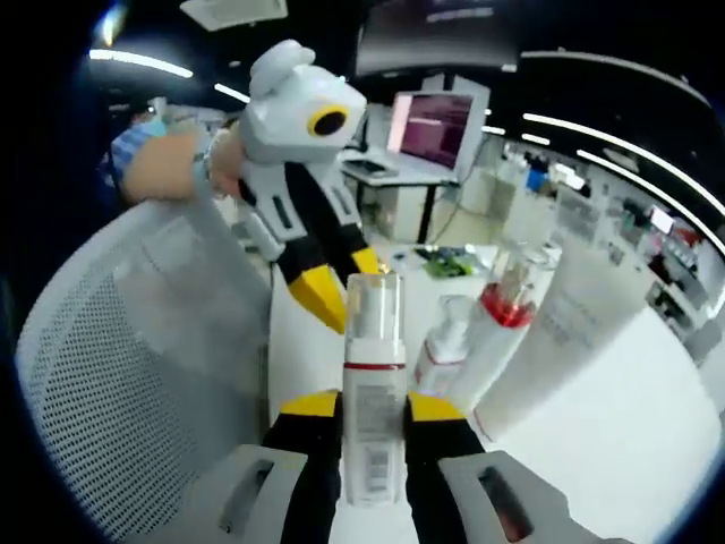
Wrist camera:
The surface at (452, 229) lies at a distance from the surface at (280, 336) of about 2.8 m.
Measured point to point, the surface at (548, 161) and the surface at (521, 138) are 0.7 m apart.
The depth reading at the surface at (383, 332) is 0.1 m.
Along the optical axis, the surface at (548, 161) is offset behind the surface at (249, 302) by 2.8 m.
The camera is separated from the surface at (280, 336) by 0.3 m.
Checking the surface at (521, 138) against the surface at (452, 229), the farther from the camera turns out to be the surface at (521, 138).
